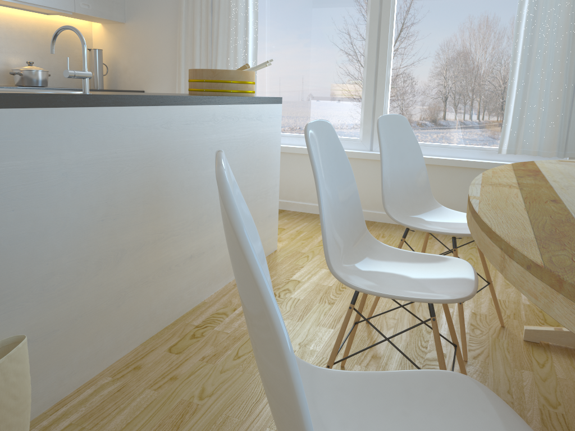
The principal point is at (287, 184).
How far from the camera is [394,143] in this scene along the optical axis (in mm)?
2208

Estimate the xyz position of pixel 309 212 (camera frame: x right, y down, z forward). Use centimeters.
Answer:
(18, 24, 413)

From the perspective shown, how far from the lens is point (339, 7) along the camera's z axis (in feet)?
12.7

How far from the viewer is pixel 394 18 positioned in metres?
3.73

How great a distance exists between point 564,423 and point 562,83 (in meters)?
2.35

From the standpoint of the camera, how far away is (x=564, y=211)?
45.4 inches

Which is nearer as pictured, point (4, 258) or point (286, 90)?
point (4, 258)

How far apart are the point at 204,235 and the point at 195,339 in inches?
19.5

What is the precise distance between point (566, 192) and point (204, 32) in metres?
3.39

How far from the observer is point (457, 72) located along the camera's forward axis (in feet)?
11.9

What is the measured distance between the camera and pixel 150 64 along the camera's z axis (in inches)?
177

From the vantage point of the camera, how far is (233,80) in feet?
8.76

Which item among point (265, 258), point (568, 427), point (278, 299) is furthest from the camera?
point (278, 299)

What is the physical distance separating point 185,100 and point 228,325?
96cm

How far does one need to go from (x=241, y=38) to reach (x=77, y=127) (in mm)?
2749

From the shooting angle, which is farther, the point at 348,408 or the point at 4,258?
the point at 4,258

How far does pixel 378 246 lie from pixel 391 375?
774 millimetres

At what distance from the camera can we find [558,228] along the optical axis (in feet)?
3.29

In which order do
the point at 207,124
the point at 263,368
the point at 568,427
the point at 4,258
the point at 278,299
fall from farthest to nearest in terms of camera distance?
1. the point at 278,299
2. the point at 207,124
3. the point at 568,427
4. the point at 4,258
5. the point at 263,368

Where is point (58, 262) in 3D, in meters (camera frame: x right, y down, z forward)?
(-0.69, 0.24, 1.50)

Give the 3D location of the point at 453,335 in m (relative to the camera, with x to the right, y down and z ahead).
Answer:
(0.53, 0.48, 1.58)

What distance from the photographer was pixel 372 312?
2.16 metres

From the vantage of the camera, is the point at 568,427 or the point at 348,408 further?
the point at 568,427
